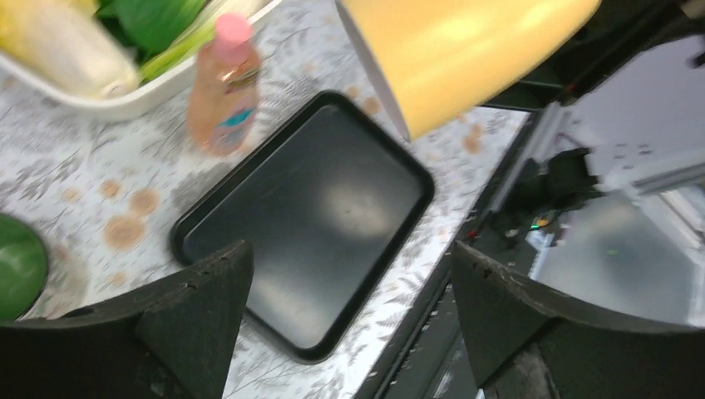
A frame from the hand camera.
**Question:** Which way should a virtual pan shift the view, right or left, so that the orange bottle at (x=224, y=100) drifts toward the edge?
**Answer:** right

**Question:** Suppose a gust pushed the yellow mug rightward in the camera's view. Would that bring it nearer to the orange bottle at (x=224, y=100) side to side?
**Answer:** no

